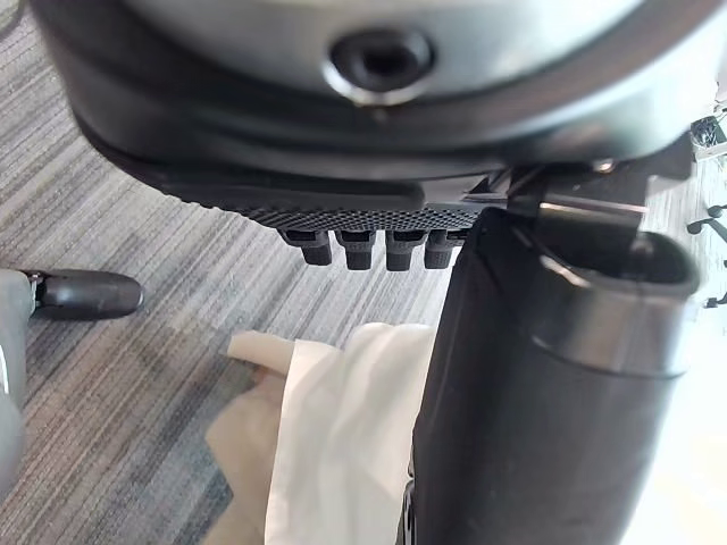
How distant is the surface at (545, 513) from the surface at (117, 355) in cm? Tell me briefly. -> The distance is about 60.9 centimeters.
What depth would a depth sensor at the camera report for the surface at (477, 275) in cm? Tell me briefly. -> 6.1 centimeters from the camera.
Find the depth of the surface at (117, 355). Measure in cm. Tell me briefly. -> About 49.9 centimeters from the camera.
